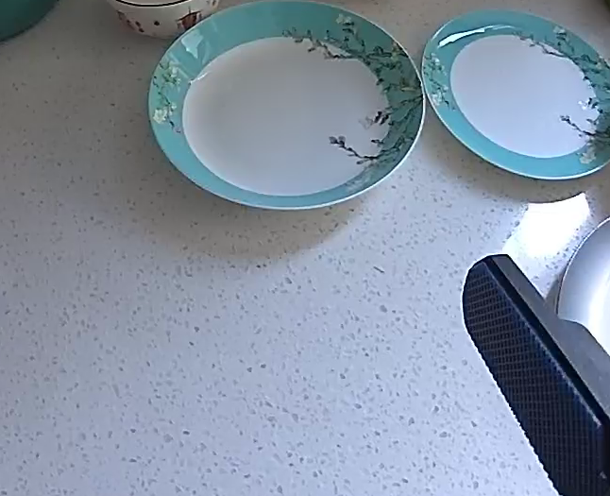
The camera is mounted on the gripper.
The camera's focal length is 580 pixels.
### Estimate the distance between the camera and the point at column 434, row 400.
around 13.0 in

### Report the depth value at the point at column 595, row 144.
around 16.1 in

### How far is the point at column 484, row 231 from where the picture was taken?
around 15.1 in

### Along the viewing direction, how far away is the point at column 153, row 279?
around 14.2 in

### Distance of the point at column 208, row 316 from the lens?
around 13.8 in

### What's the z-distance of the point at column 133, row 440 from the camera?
around 12.4 in

